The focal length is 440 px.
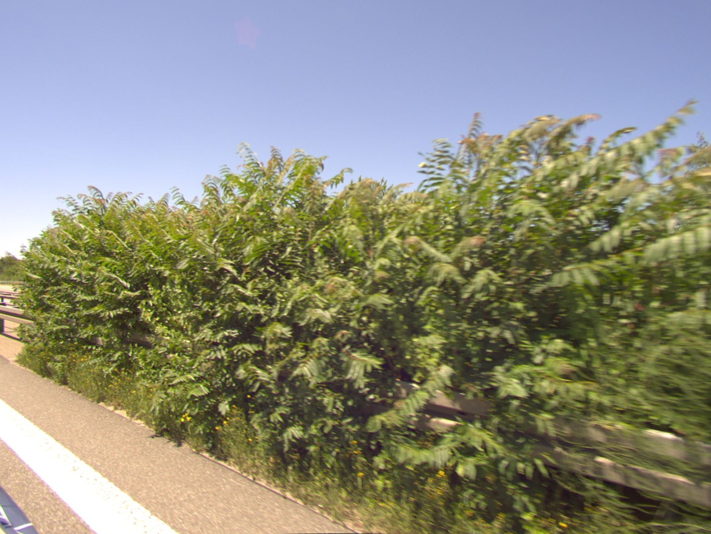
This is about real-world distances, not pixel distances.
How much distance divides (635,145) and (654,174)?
23cm

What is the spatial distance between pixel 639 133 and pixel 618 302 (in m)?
0.98

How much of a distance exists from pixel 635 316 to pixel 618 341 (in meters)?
0.14

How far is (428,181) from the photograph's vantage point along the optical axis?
3.58 m

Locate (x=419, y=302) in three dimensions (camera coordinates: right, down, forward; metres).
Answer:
(0.44, 0.24, 3.12)

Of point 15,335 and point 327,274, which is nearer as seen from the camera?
point 327,274

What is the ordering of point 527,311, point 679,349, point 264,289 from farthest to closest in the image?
point 264,289
point 527,311
point 679,349

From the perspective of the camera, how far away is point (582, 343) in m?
2.20

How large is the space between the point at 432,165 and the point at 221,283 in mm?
2364

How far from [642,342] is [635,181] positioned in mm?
741

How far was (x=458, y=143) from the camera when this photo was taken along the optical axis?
3416 millimetres

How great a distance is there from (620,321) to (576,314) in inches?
8.1

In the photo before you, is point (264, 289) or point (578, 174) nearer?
point (578, 174)

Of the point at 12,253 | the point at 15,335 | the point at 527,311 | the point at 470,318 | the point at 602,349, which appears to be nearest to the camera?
the point at 602,349

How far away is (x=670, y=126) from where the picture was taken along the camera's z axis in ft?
7.25

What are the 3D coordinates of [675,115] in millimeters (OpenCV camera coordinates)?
(1575, -729, 2246)

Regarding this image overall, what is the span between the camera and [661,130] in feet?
7.51

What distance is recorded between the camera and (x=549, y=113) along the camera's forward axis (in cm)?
271

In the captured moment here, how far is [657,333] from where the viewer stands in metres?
2.28

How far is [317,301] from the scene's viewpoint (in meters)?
3.55

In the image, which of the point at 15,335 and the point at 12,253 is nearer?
the point at 12,253

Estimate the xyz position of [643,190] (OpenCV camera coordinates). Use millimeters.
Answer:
(1513, -390, 2389)

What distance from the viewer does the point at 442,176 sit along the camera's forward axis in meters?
3.53
